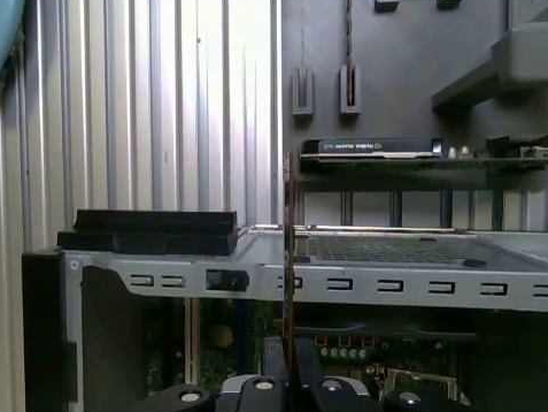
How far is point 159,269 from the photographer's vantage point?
0.206 metres

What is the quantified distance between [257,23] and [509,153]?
215mm

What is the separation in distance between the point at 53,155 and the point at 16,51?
94mm

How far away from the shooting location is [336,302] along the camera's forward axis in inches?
7.98

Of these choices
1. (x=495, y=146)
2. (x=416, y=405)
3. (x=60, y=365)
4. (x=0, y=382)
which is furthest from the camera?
(x=0, y=382)

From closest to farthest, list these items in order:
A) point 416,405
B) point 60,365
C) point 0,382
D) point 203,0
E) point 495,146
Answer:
1. point 416,405
2. point 60,365
3. point 495,146
4. point 203,0
5. point 0,382

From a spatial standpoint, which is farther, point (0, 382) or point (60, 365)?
point (0, 382)

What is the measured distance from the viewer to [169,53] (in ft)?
1.221

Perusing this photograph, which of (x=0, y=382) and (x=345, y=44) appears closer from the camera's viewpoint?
(x=345, y=44)

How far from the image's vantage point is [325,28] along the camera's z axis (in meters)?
0.359

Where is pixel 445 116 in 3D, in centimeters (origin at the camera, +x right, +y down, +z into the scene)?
(13.2, -6.9, 35.6)

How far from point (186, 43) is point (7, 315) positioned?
286 millimetres

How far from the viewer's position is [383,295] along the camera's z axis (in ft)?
0.661

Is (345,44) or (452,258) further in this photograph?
(345,44)

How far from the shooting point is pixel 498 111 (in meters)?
0.354

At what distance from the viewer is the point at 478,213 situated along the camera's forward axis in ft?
1.200

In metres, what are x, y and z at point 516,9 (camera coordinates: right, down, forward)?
(0.175, -0.141, 0.333)

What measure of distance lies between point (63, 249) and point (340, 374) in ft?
0.779

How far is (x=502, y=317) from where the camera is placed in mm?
286

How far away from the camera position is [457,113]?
35.5 centimetres

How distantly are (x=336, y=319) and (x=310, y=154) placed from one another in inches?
4.58

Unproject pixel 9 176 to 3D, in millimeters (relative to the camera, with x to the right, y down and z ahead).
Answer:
(-231, -26, 386)

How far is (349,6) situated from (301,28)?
0.040 metres
